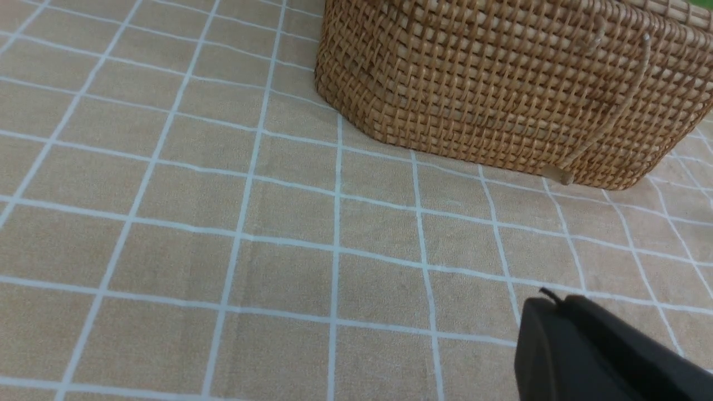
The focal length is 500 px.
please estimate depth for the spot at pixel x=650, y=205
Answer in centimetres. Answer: about 38.3 centimetres
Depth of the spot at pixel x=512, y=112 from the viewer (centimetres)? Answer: about 30.9 centimetres
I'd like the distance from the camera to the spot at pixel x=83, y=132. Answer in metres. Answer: about 0.263 metres
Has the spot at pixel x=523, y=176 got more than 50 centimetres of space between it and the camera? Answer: nope
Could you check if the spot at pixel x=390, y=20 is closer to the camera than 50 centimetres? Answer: yep
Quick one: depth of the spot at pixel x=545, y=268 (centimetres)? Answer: about 29.7 centimetres
